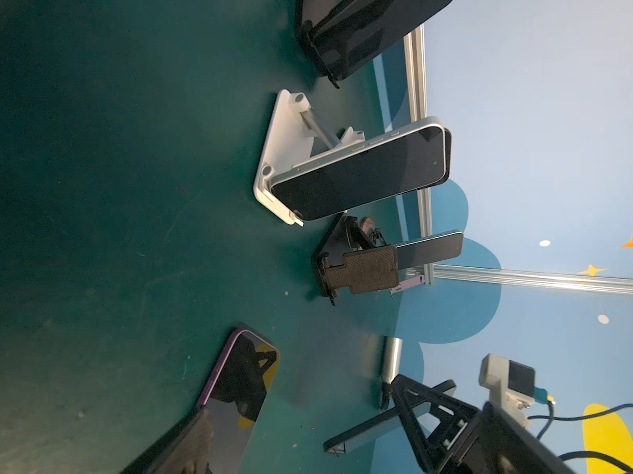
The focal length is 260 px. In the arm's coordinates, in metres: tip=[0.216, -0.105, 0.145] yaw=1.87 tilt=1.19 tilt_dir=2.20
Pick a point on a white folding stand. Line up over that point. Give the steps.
White folding stand: at (294, 129)
Spot straight below the gripper: (114, 347)
Gap right in the picture ≈ 0.162 m
Gap up in the picture ≈ 0.144 m
Picture right, in the arm's axes = (cos(yaw), sin(yaw)) = (cos(1.87), sin(1.87)) = (-0.295, 0.956)
Picture up, in the arm's axes = (-sin(yaw), cos(yaw)) = (-0.956, -0.295)
Move = gap right * picture right + gap up * picture up = 0.162 * (-0.295, 0.956) + 0.144 * (-0.956, -0.295) = (-0.185, 0.112) m
New position = tip + move = (0.216, -0.105) + (-0.185, 0.112) = (0.031, 0.007) m
Distance to move = sqrt((-0.185)^2 + 0.112^2) = 0.216 m
Lined up before the move (within 0.02 m)? 0.216 >= 0.02, so no
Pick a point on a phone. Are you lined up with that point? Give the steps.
Phone: at (374, 170)
Spot straight below the gripper: (114, 347)
Gap right in the picture ≈ 0.143 m
Gap up in the picture ≈ 0.099 m
Picture right, in the arm's axes = (cos(yaw), sin(yaw)) = (cos(1.87), sin(1.87)) = (-0.295, 0.956)
Picture up, in the arm's axes = (-sin(yaw), cos(yaw)) = (-0.956, -0.295)
Move = gap right * picture right + gap up * picture up = 0.143 * (-0.295, 0.956) + 0.099 * (-0.956, -0.295) = (-0.137, 0.108) m
New position = tip + move = (0.216, -0.105) + (-0.137, 0.108) = (0.079, 0.003) m
Distance to move = sqrt((-0.137)^2 + 0.108^2) = 0.174 m
Lined up (within 0.02 m)? 0.174 >= 0.02, so no
